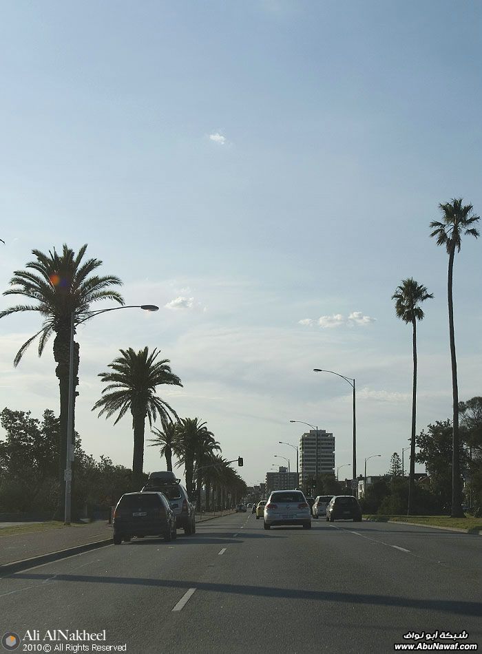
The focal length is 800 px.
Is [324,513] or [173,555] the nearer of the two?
[173,555]

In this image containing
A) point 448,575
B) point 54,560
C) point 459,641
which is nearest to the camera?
point 459,641

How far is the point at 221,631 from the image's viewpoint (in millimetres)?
9305

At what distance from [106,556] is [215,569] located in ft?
16.0

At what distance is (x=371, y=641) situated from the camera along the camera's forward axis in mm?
8625

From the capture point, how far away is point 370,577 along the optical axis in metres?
14.2

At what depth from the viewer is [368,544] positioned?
22594 mm

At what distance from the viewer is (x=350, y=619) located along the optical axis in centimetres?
995

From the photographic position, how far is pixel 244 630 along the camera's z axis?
9.31 metres

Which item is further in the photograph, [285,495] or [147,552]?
[285,495]

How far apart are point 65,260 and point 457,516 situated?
86.9 feet

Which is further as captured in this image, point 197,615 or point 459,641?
point 197,615

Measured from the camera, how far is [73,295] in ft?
135

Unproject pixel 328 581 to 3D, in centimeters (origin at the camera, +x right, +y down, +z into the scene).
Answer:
(150, 436, 1365)

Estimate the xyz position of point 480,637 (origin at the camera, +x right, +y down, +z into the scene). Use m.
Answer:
(2.62, 3.39, 8.68)

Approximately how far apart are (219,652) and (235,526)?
32220mm

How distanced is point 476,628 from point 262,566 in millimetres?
7683

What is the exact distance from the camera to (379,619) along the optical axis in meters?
9.89

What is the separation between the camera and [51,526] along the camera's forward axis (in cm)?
3462

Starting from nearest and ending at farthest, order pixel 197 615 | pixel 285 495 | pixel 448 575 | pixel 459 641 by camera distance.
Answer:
pixel 459 641 → pixel 197 615 → pixel 448 575 → pixel 285 495

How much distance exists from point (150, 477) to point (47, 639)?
32.1 meters

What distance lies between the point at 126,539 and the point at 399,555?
33.1 feet

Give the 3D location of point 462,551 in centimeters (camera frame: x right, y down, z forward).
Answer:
(555, 563, 1995)
